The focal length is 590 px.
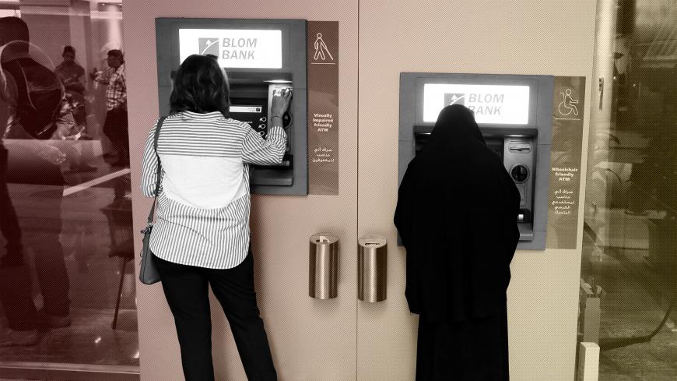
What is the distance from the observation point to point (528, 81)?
2.64 m

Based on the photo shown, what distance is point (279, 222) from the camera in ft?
9.39

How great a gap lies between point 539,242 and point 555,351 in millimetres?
553

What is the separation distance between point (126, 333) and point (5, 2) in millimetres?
2403

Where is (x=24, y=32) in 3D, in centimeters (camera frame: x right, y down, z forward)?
(-211, -106, 397)

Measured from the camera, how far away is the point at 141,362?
9.92ft

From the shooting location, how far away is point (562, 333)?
111 inches

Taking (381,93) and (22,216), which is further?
(22,216)

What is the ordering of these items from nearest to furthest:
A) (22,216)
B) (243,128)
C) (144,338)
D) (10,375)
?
1. (243,128)
2. (144,338)
3. (10,375)
4. (22,216)

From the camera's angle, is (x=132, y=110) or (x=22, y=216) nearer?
(x=132, y=110)

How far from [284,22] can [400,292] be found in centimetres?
138

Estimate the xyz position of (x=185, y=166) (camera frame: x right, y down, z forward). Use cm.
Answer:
(-61, -10, 236)

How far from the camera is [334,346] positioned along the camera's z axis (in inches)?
115

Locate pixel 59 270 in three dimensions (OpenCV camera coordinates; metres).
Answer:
(-2.03, 0.58, 4.32)

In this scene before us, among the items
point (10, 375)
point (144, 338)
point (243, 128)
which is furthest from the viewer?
point (10, 375)

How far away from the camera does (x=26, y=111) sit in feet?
13.3

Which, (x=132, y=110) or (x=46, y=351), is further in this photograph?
(x=46, y=351)

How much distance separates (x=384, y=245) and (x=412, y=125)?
22.1 inches

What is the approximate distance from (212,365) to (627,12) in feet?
9.15

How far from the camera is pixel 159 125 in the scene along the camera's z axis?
2.41m

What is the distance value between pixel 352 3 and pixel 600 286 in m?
2.16

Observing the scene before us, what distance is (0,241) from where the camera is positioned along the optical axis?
14.2 feet

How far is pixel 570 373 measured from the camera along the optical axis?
9.38 feet
